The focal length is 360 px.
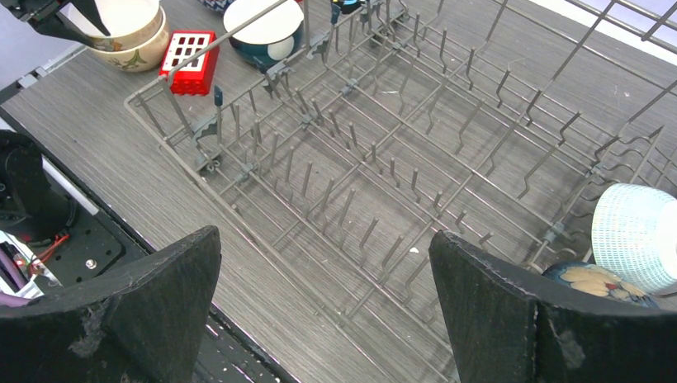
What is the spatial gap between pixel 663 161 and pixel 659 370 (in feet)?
1.944

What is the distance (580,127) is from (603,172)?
0.237 feet

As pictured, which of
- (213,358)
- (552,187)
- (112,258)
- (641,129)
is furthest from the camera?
(641,129)

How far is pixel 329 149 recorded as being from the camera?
1.588 ft

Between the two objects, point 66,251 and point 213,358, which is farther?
point 66,251

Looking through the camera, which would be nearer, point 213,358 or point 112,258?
point 213,358

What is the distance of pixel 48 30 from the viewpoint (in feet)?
1.260

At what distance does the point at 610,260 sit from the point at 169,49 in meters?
0.597

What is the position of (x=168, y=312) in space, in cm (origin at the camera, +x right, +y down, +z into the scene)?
(-4.9, 3.4, 10.0)

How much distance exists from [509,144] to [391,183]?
0.181 meters

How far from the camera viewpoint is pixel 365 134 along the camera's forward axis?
49.6 cm

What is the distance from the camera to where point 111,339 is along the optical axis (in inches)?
2.92

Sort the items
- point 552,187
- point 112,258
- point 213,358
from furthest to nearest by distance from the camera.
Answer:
point 552,187 > point 112,258 > point 213,358

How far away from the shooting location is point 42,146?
479 mm

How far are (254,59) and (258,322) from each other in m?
0.360

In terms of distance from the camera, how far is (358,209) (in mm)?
447

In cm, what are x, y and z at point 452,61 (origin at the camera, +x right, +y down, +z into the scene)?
(17.8, -20.3, 56.0)

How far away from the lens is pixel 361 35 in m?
0.584

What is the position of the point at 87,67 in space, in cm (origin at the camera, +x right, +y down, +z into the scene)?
(-38.9, -19.2, 54.0)

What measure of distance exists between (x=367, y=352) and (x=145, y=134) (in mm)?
406

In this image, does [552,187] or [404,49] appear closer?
[552,187]

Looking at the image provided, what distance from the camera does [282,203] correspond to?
1.470 ft

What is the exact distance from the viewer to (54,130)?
0.488m
